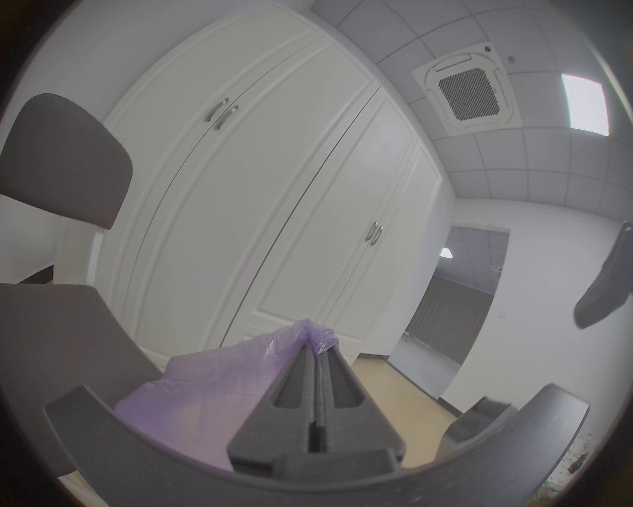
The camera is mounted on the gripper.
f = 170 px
Prompt: How far back from the lens is pixel [237, 183]? Answer in centimeters. A rough figure will do. Digits only.
Response: 50

Prompt: How far back from the lens is pixel [200, 303]? Answer in centimeters. A rough figure will do. Digits only.
Response: 52

Prompt: How far back from the lens is pixel [432, 122]? Answer in centimeters. A rough figure will do. Digits only.
Response: 148

Prompt: How far back from the lens is pixel [308, 139]? Answer in centimeters. A rough figure will do. Digits only.
Response: 57

Prompt: How far back from the lens is pixel [440, 345]? Answer in centimeters. A rough figure will do. Digits only.
Response: 471

Prompt: How far back from the lens is pixel [332, 353]? Answer in centimeters. A rough figure will do. Digits only.
Response: 7

Prompt: Estimate the distance from the camera to pixel [425, 169]. Answer in centimeters. A rough figure will do. Digits only.
Response: 91

Prompt: Estimate the real-world distance between pixel [237, 183] and pixel [425, 169]. Answer in centimeters. A rough figure will do. Digits only.
Response: 108

